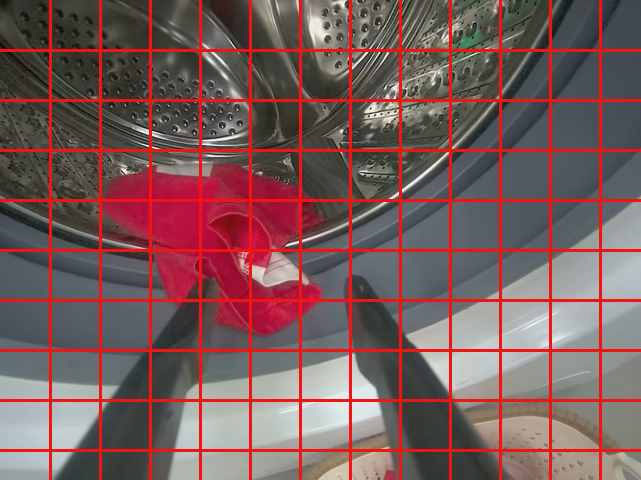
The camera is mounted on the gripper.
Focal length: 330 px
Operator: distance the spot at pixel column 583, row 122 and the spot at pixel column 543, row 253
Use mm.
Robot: About 66 mm
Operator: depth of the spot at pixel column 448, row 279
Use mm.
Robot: About 187 mm
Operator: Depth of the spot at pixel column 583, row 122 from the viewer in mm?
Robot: About 170 mm
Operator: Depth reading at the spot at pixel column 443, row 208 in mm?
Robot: About 202 mm
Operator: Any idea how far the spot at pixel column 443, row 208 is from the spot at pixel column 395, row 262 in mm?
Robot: About 42 mm
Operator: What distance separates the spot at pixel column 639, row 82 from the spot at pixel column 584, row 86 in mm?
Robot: About 22 mm
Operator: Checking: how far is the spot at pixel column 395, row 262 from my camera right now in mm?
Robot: About 199 mm
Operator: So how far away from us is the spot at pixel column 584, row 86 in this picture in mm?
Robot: About 169 mm
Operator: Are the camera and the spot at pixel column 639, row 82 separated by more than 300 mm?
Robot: No
